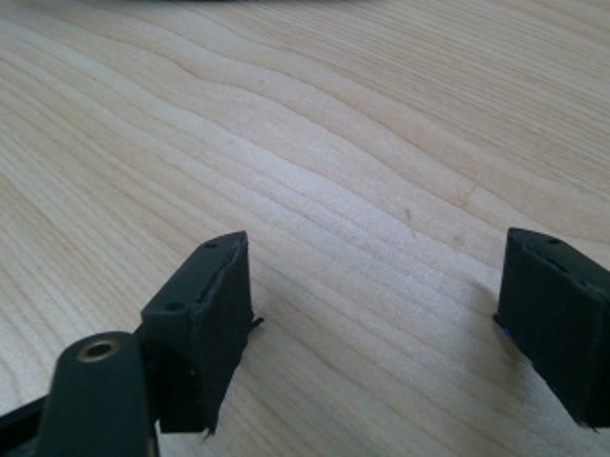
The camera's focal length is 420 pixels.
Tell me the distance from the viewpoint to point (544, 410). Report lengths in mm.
90 millimeters
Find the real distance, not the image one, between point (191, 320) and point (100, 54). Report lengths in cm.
14.7 centimeters
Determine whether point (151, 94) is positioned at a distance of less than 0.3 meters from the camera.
yep
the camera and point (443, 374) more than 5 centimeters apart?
yep
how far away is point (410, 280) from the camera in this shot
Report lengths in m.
0.109 meters
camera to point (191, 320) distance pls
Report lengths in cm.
6.3 centimeters
